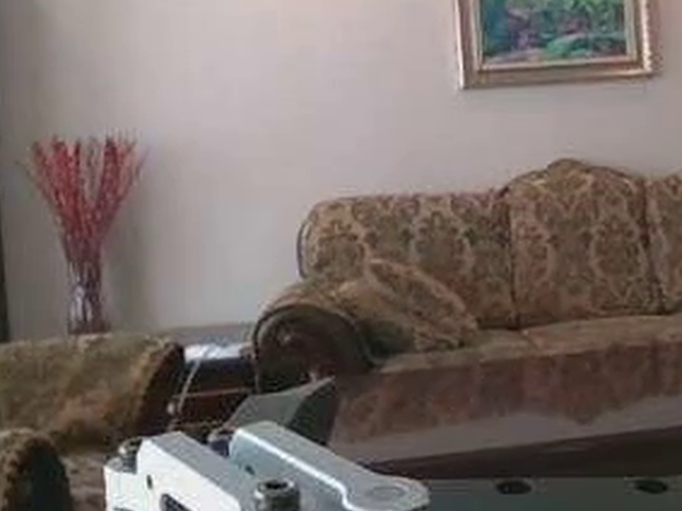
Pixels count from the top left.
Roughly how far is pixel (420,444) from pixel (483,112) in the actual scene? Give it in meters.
It's about 2.11 m.

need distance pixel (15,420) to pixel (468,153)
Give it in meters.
Roughly 2.00 m in a straight line.

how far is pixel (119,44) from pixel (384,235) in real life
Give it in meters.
The distance is about 1.24 m.

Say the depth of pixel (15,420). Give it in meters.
It's 2.20 m away.

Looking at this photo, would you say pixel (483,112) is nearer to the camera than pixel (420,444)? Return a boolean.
False

